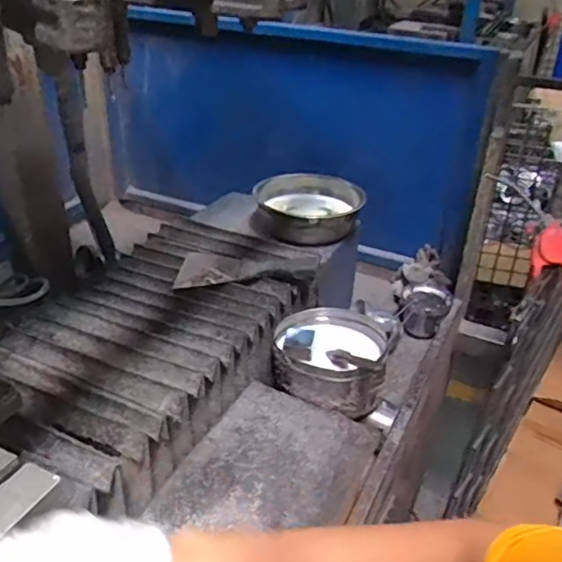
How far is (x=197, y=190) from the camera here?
1.376 meters

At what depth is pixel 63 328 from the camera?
0.731 m

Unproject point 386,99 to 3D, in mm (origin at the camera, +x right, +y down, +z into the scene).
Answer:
(210, -360, 1163)

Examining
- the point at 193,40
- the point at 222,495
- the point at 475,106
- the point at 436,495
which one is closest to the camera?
the point at 222,495

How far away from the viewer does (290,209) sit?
1.031 m

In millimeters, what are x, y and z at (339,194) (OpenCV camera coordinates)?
(103, -153, 1034)

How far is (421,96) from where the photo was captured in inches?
42.74

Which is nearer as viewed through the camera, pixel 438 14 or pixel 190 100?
pixel 190 100

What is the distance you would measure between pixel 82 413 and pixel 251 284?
302mm

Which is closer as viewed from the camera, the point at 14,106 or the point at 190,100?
the point at 14,106

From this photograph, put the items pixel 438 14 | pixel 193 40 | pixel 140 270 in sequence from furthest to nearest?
pixel 438 14
pixel 193 40
pixel 140 270

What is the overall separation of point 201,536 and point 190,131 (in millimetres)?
1052

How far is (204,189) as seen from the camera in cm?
136.5

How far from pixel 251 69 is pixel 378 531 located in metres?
1.063

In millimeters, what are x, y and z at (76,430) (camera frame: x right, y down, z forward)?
(-212, 155, 607)

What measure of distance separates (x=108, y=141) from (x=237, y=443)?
946 millimetres

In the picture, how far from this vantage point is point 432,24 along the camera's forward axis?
2207mm

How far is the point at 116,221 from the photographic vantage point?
1395 millimetres

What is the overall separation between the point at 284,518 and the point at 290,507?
0.050 ft

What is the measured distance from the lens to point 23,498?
0.426 meters

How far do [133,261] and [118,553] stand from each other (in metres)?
0.590

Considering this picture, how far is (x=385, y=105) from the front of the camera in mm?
1178
